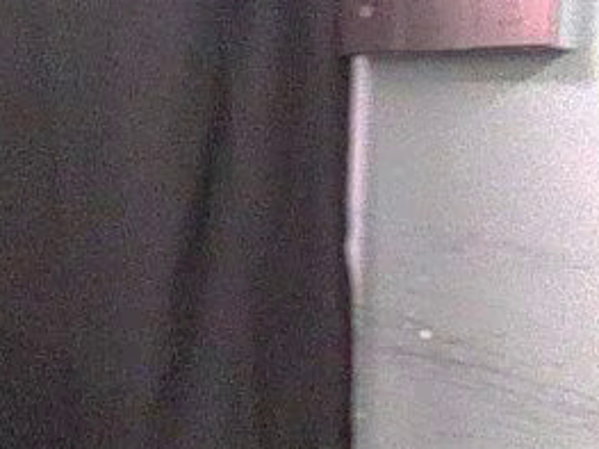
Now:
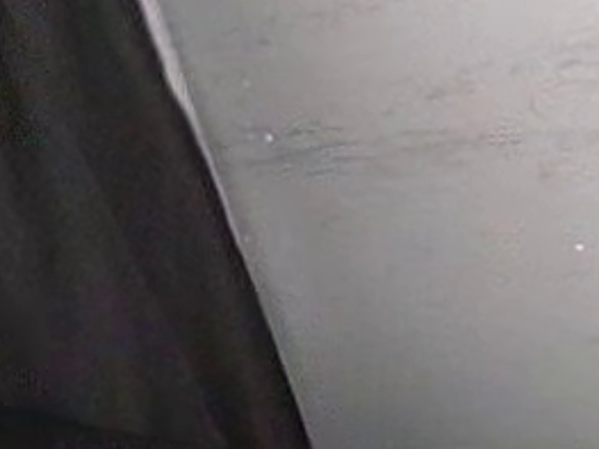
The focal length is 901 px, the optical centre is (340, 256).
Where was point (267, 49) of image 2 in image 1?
[457, 257]
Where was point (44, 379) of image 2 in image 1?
out of view
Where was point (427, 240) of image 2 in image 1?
out of view
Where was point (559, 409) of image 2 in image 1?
out of view
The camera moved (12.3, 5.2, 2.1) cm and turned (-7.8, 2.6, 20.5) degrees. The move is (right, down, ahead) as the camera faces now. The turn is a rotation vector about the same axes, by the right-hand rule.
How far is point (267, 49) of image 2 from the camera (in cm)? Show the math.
Match in image 1: (457, 257)
Lens distortion: small
With the camera's turn undone = (457, 257) rotated by (7.8, -2.6, -20.5) degrees = (389, 102)
Parallax in x = 389 - 267 = 122 px
Pixels from centre = 389 - 340 = 49 px
Depth = (focal length × move right - pixels from centre × move ahead) / parallax = (901 × 12.3 - 49 × 2.1) / 122 = (11082.3 - 102.9) / 122 = 10979.4 / 122 = 90.0 cm
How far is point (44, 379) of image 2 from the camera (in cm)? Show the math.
Match in image 1: out of view, so can't triangulate
Depth by eye ≈ 99.9 cm
